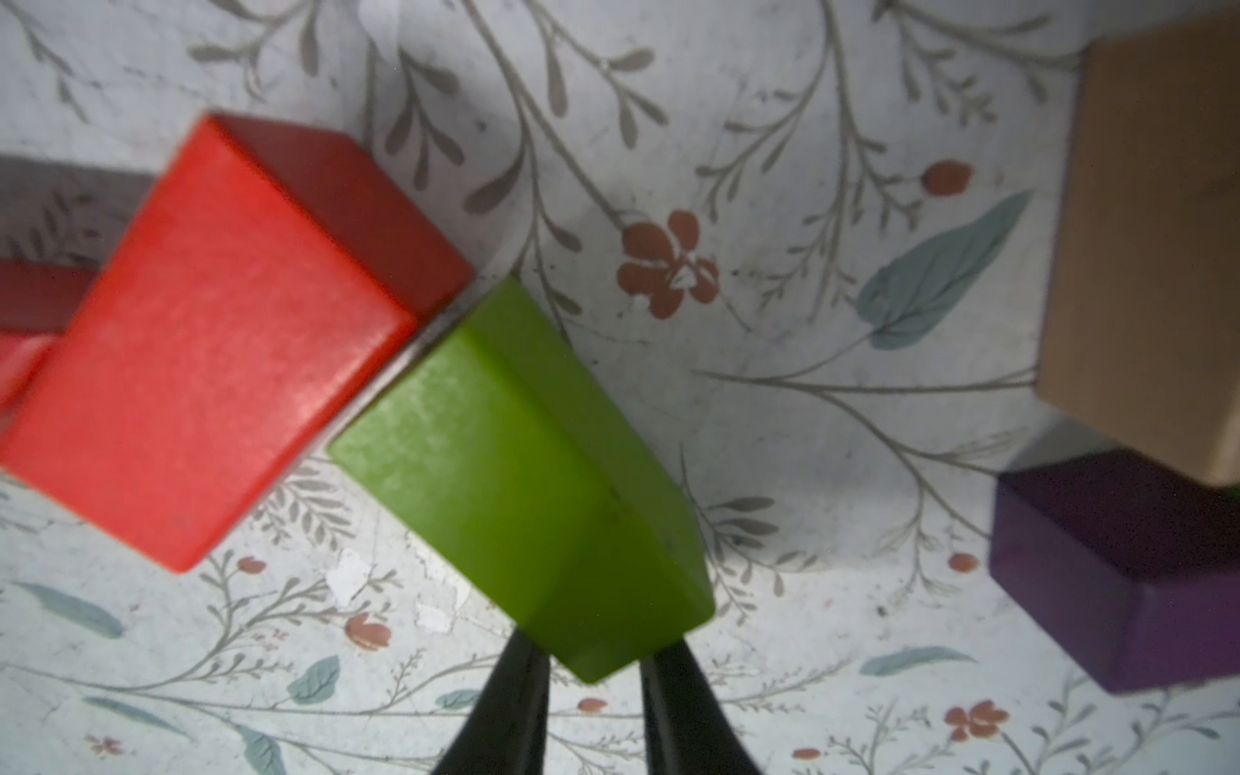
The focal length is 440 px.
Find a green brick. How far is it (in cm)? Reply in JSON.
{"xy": [522, 470], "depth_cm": 6.0}
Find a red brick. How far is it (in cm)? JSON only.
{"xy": [200, 335], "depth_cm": 5.4}
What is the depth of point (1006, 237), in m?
0.079
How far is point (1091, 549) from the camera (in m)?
0.080
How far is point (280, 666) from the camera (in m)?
0.120
